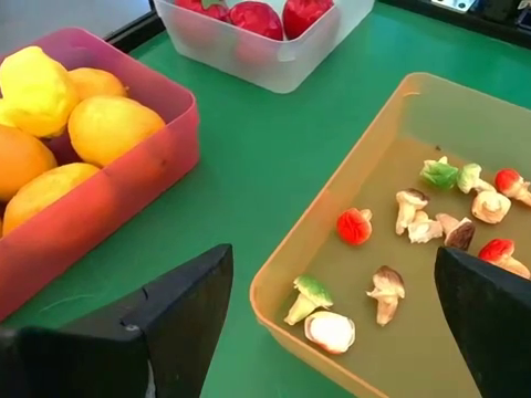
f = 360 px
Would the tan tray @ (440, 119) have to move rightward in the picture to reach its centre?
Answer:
no
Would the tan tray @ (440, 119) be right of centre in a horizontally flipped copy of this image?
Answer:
no
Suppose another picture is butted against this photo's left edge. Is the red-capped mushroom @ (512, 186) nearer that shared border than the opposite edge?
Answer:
no
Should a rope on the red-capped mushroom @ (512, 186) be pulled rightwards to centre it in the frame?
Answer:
no
